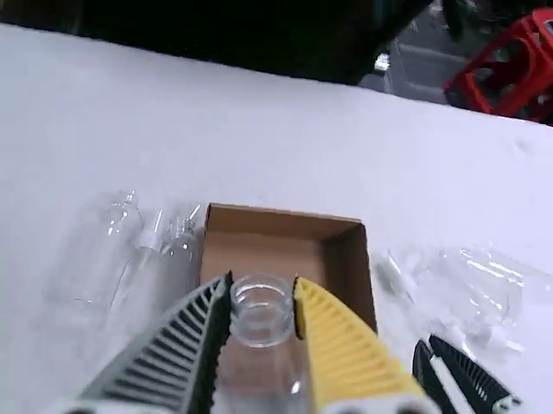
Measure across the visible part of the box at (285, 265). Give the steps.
True size ≈ 16.2 cm
Edges: (202, 256), (369, 275)
Apparent size = √((369 − 202)² + (275 − 256)²) = 168 px
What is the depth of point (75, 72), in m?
0.444
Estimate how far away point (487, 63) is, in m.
1.774
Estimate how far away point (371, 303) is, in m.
0.354
